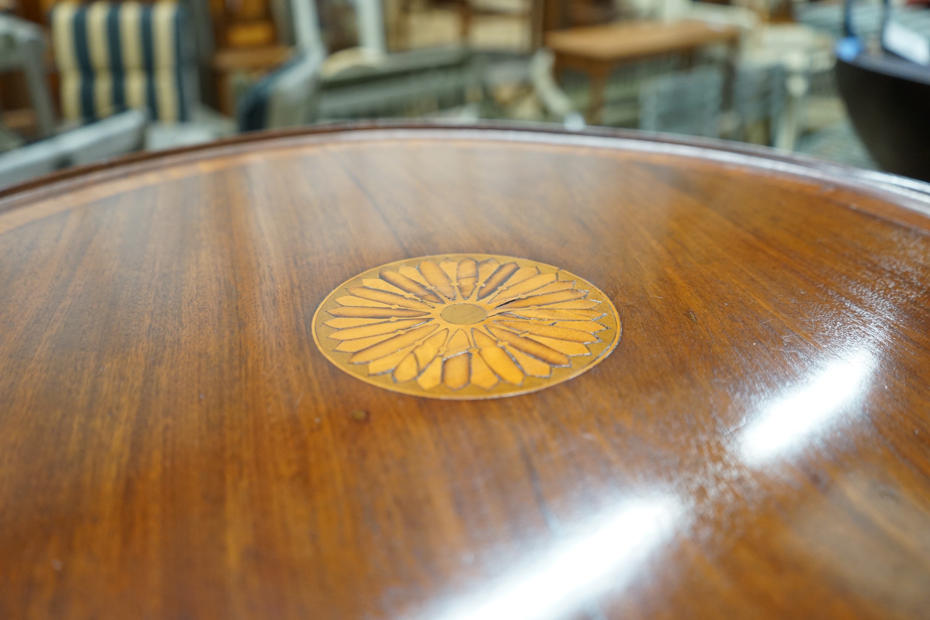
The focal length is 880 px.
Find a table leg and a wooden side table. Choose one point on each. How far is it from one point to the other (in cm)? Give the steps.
Table leg: pixel (597, 91), depth: about 363.8 cm
Wooden side table: pixel (629, 47), depth: about 364.0 cm
Gap across the image: about 22.3 cm
Depth gap = 364.0 - 363.8 = 0.2 cm
Straight-line distance = sqrt(gap across the image^2 + depth gap^2) = sqrt(22.3^2 + 0.2^2) = 22.3 cm
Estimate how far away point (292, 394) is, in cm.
66.9
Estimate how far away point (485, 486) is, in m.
0.587
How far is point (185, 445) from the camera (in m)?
0.625
